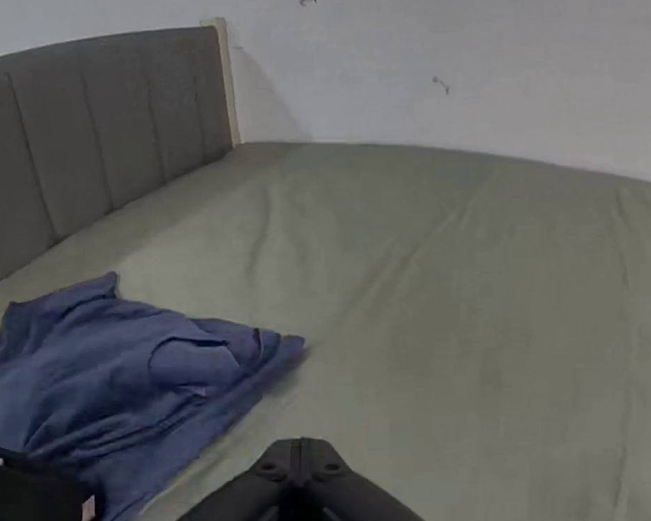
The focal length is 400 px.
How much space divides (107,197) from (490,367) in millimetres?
732

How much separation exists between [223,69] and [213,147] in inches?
8.93

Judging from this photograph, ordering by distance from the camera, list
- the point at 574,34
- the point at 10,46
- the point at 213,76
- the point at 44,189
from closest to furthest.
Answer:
the point at 44,189 → the point at 574,34 → the point at 213,76 → the point at 10,46

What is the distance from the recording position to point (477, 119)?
89.8 centimetres

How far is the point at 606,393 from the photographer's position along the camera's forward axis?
0.277 metres

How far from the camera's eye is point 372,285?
0.439 metres

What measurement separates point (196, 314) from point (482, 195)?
519mm

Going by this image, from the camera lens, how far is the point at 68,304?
1.342 feet

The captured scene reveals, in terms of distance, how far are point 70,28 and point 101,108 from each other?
37.00 inches

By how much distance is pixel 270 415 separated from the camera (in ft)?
0.941

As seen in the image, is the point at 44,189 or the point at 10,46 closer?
the point at 44,189

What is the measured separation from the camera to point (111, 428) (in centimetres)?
26.1

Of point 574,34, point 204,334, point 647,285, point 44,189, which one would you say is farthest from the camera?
point 574,34

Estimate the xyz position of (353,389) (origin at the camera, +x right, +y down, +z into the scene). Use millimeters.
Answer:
(23, 103, 308)

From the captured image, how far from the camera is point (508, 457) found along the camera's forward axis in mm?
240

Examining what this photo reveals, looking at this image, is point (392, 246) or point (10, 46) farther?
point (10, 46)

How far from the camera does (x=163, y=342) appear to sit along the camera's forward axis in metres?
0.311

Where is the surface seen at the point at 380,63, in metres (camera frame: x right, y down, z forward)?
(0.142, -0.489, 0.915)

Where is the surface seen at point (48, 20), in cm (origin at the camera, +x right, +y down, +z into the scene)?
(-109.1, -98.9, 116.3)

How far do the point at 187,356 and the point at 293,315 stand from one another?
0.126 metres

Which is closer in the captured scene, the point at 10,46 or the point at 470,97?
the point at 470,97

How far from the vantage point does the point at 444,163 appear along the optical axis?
0.836 m

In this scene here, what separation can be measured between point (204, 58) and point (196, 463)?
38.43 inches
